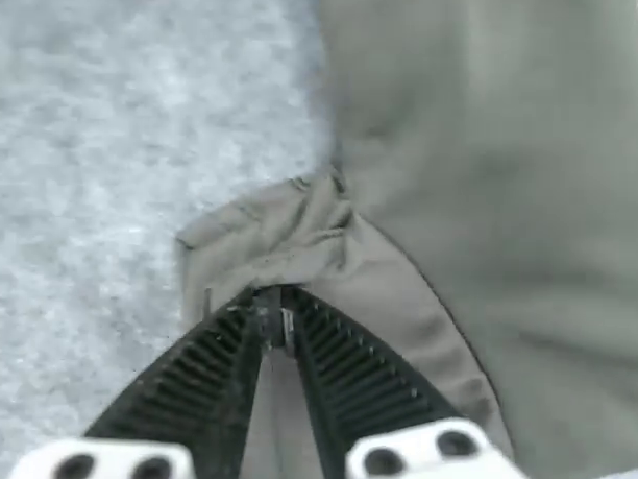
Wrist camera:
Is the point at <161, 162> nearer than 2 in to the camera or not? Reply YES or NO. NO
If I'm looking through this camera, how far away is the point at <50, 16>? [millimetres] Depth: 104 mm.
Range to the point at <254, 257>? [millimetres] 131 mm or so.
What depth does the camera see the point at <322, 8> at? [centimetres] Close to 11.4 cm.
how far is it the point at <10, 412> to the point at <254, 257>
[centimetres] They're about 8.6 cm apart.
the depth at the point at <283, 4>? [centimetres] The camera is 11.1 cm from the point at <283, 4>.
